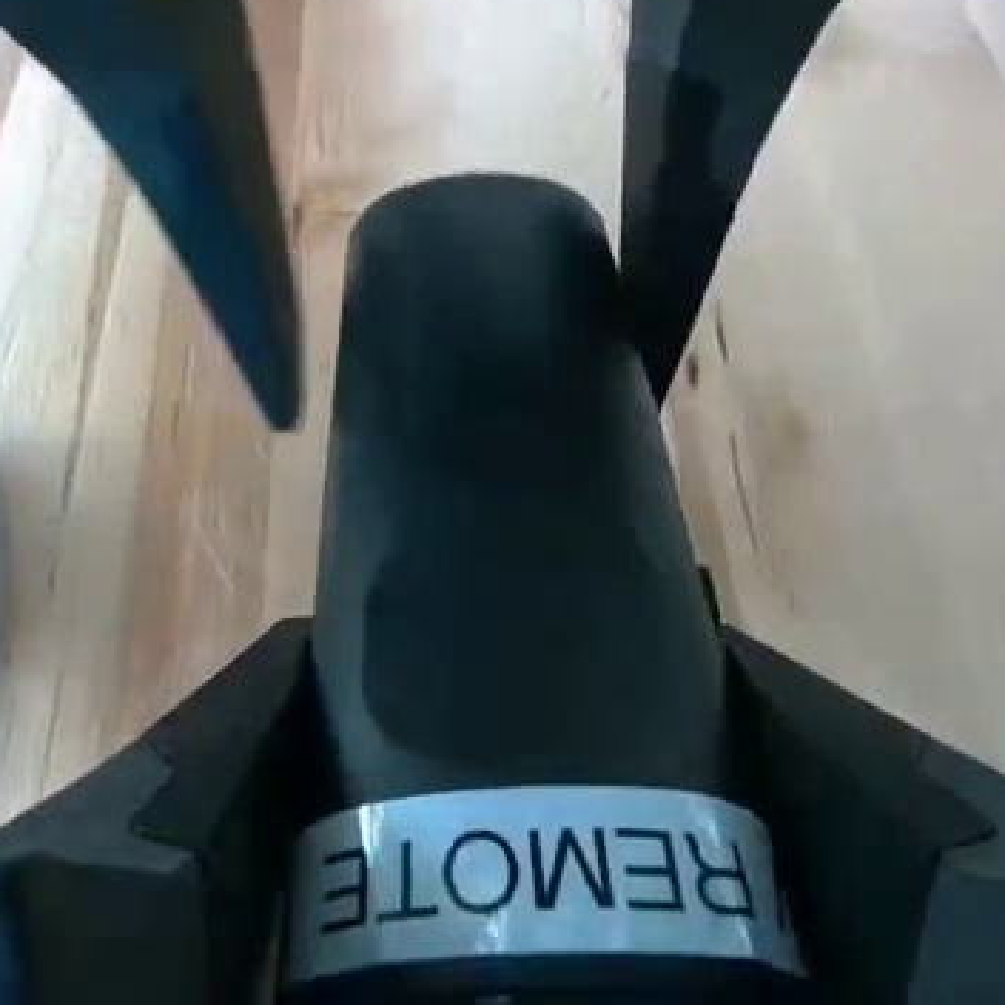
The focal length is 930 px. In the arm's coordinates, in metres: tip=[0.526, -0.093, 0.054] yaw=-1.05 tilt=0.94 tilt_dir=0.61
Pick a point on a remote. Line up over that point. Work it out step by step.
Remote: pixel (522, 582)
Going straight down, the gripper lands at: (498, 660)
Error right in the image ≈ 0.004 m
Error up in the image ≈ -0.003 m
Image right, in the arm's axes = (cos(yaw), sin(yaw)) = (cos(-1.05), sin(-1.05)) = (0.498, -0.867)
Image up, in the arm's axes = (-sin(yaw), cos(yaw)) = (0.867, 0.498)
Move = error right × image right + error up × image up = 0.004 × (0.498, -0.867) + (-0.003) × (0.867, 0.498) = (-0.001, -0.005) m
Target = tip + move = (0.526, -0.093) + (-0.001, -0.005) = (0.525, -0.098) m
Distance to move = √((-0.001)² + (-0.005)²) = 0.005 m
Lined up to begin with (within 0.02 m)? 0.005 < 0.02, so yes
